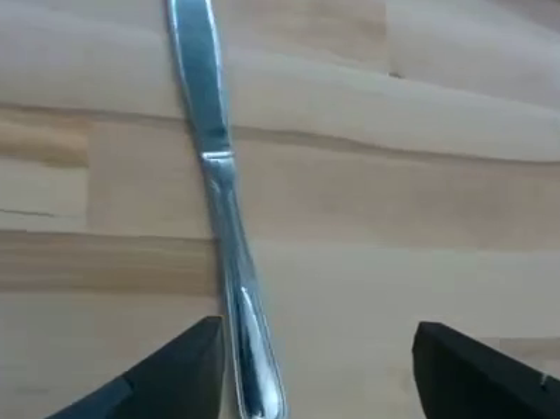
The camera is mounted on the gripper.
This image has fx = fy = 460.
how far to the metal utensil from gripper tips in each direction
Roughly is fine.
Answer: I'd say 0.02 meters left, 0.06 meters down and 0.05 meters forward.
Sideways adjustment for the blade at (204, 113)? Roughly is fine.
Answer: My estimate is 0.04 meters left.
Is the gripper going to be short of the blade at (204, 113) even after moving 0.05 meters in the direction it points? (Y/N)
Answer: Y
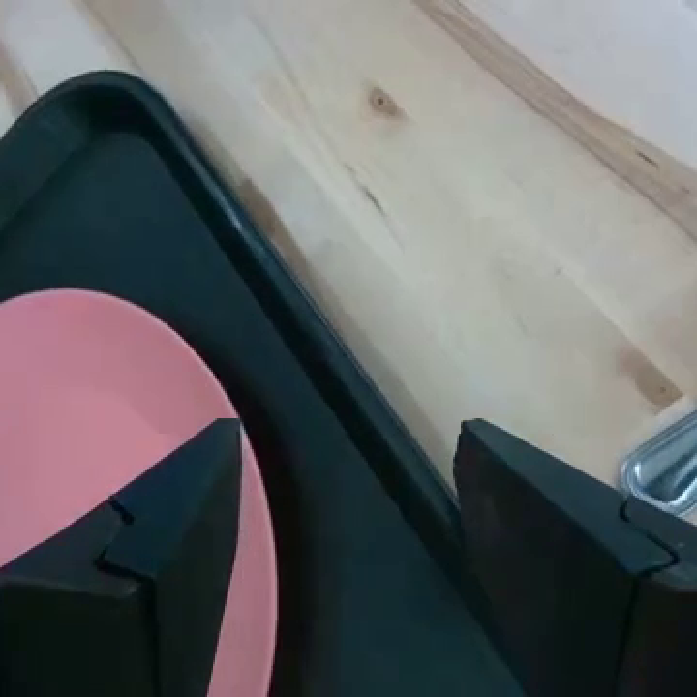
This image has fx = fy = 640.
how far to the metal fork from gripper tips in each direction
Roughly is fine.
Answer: I'd say 0.10 meters right, 0.04 meters down and 0.06 meters forward.
